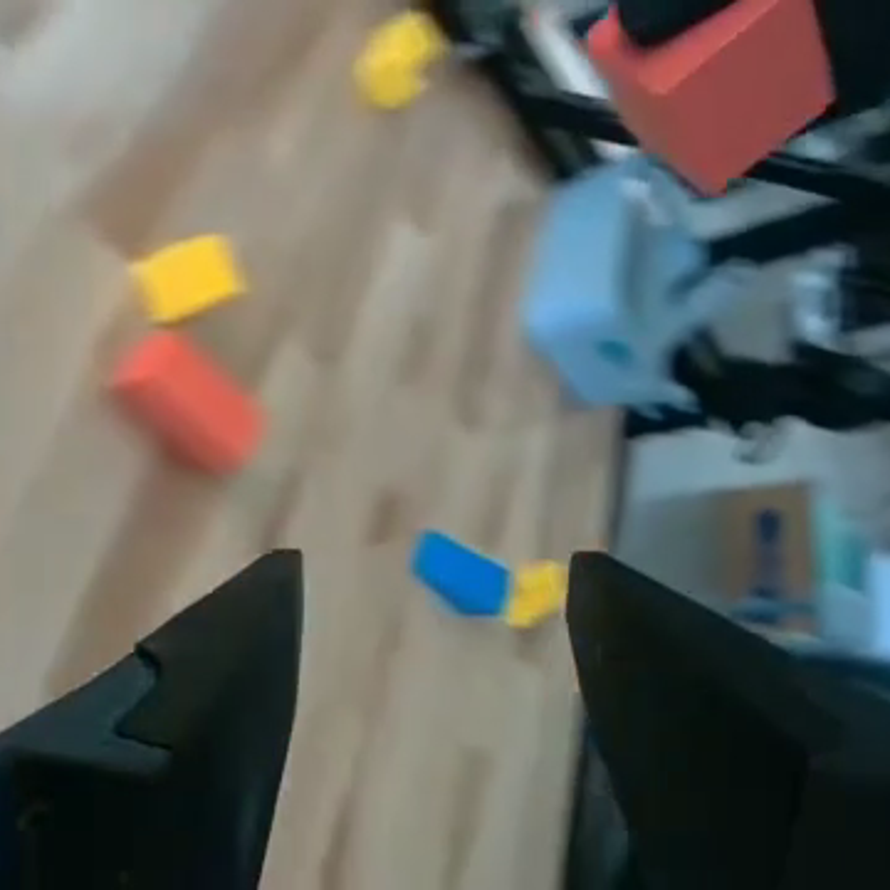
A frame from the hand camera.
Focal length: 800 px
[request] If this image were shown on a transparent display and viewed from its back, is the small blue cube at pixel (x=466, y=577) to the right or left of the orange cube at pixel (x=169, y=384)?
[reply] Left.
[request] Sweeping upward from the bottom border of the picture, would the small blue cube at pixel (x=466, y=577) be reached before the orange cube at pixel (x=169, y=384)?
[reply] Yes.
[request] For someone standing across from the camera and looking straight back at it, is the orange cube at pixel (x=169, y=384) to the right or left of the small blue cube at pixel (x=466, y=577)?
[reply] Right.
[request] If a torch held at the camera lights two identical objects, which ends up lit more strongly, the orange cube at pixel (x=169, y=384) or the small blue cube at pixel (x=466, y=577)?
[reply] The orange cube.
